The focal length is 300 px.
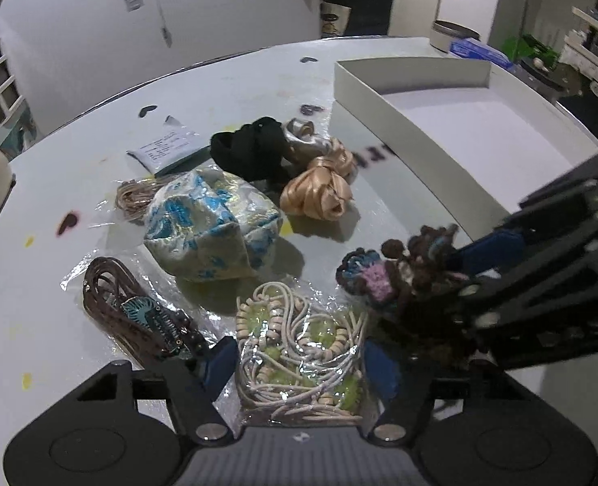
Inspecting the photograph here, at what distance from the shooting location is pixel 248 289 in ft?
0.644

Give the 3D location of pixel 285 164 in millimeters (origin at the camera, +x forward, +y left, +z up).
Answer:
(237, 11, 63)

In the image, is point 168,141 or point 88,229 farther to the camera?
point 168,141

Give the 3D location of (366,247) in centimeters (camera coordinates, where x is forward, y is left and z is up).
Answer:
(22.0, -5.0, -0.3)

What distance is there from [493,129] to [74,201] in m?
0.520

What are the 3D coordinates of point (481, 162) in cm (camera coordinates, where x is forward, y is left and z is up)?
(28.1, -19.9, 9.4)

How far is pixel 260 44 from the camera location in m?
0.985

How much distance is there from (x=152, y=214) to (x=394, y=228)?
0.176m

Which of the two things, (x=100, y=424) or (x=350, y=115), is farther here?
(x=350, y=115)

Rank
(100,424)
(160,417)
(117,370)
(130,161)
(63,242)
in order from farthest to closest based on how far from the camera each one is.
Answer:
(130,161) > (63,242) > (160,417) > (117,370) > (100,424)

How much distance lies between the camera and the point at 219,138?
24.3cm

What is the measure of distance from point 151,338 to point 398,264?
151mm

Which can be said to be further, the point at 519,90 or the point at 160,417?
the point at 519,90

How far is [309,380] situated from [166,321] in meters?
0.099

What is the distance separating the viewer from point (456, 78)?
0.384 meters

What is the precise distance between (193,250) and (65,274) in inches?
6.33

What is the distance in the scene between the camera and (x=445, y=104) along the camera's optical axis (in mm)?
352

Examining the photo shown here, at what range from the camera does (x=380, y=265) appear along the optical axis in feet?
0.476

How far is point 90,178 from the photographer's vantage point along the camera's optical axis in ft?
0.934

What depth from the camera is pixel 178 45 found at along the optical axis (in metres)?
0.850

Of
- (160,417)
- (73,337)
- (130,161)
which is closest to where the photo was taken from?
(160,417)

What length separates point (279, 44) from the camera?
1019mm

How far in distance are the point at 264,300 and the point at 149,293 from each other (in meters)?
0.098
